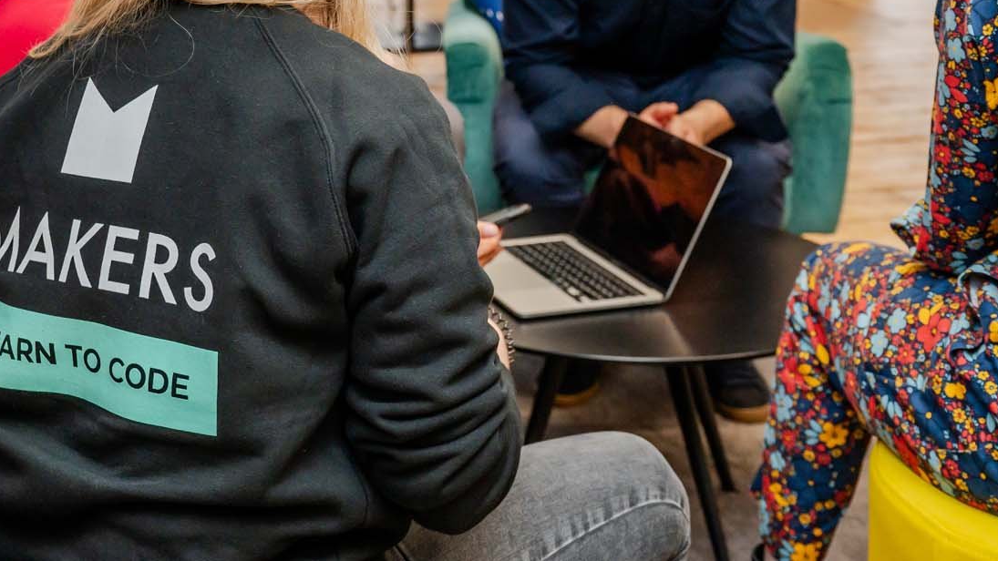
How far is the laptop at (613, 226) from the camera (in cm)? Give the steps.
Edges: (521, 320), (697, 145)
Real span ~ 36.3 cm
Span in the image = sqrt((697 - 521)**2 + (320 - 145)**2) = 248 px
Focal length ~ 1570 px
Depth = focal length * real span / span in the image = 1570 * 36.3 / 248 = 229.8 cm
